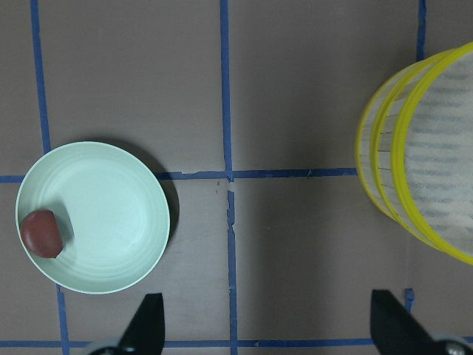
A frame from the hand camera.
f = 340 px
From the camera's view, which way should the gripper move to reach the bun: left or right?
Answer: Left
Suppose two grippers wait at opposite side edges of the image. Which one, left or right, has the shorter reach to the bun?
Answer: Left
